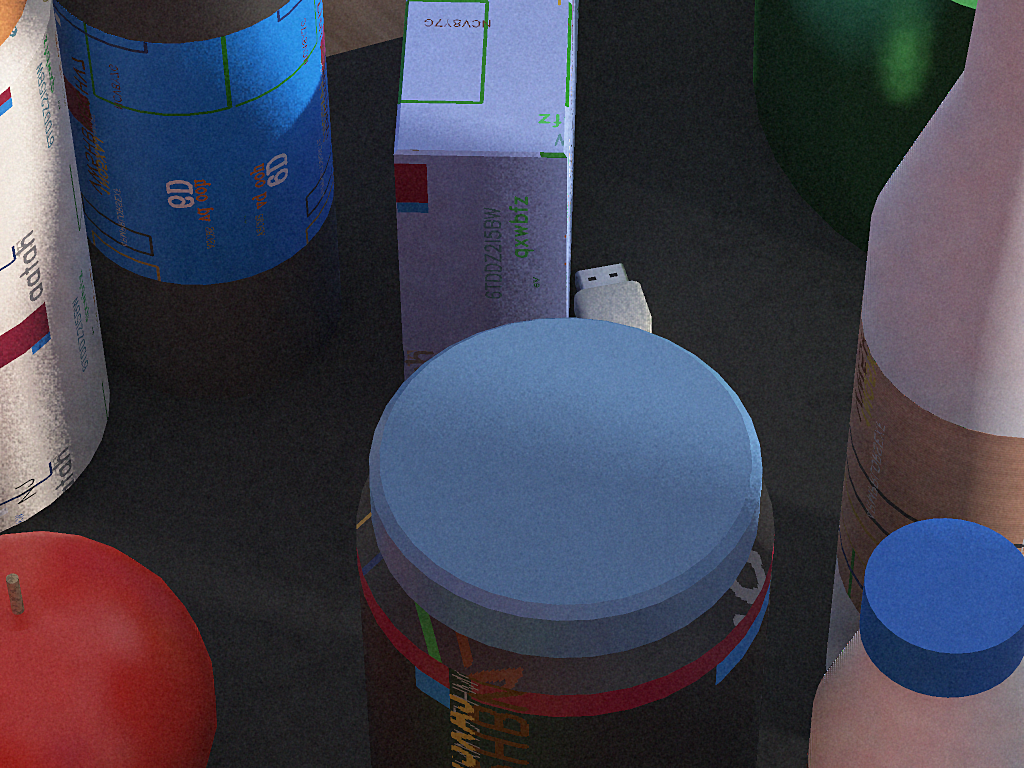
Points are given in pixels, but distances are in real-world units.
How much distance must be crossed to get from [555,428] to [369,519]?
3.9cm

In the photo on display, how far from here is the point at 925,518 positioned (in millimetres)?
682

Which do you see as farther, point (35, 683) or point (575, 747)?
point (35, 683)

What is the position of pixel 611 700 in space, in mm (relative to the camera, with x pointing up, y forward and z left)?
(-57, 622, -18)

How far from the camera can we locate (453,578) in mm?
612

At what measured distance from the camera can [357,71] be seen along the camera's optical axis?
887 mm

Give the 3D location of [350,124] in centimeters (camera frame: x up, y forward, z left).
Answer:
(6.6, 87.5, 4.1)

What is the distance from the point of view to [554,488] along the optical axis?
2.049ft

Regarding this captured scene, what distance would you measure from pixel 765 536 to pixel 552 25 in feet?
0.559

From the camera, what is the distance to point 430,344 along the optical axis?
78.8 centimetres

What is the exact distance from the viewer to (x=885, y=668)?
1.996ft

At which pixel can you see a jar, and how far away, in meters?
(564, 557), 0.614 meters

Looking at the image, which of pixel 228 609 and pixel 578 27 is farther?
pixel 578 27

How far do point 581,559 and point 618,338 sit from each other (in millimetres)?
53

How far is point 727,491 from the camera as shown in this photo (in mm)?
624

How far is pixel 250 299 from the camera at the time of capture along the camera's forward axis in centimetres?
79.2

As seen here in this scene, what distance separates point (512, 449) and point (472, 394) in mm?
15

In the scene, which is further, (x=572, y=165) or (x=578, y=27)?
(x=578, y=27)
